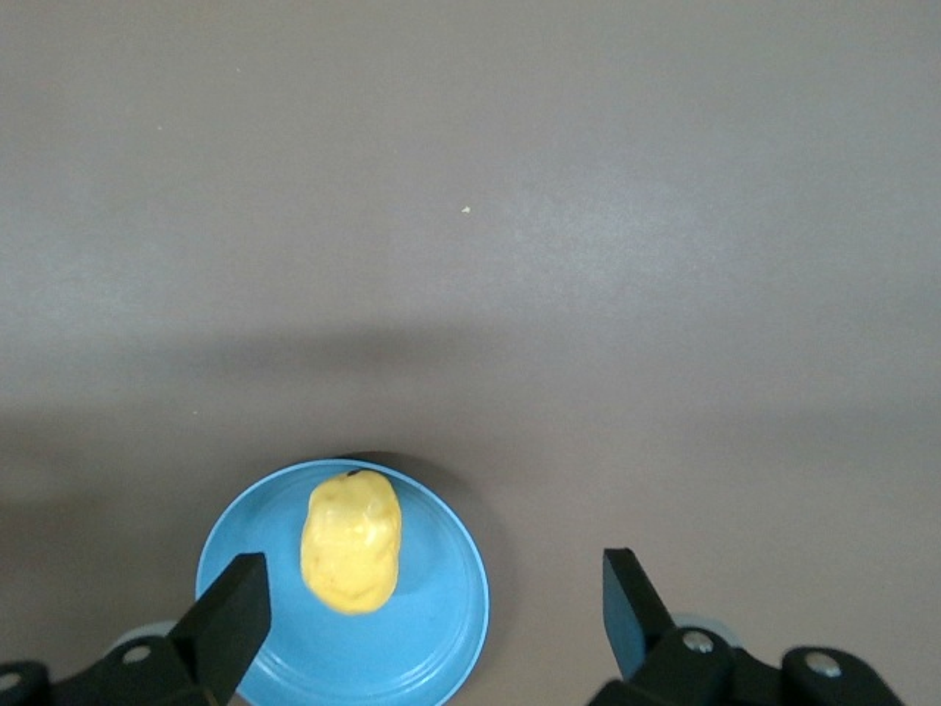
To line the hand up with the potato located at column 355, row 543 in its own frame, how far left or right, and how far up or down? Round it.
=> left: 6cm; down: 7cm
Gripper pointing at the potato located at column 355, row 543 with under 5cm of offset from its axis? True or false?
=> false
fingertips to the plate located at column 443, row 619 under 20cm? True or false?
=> false
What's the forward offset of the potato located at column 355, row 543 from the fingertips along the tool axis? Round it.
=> roughly 17cm
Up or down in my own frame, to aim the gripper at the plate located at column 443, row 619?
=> down
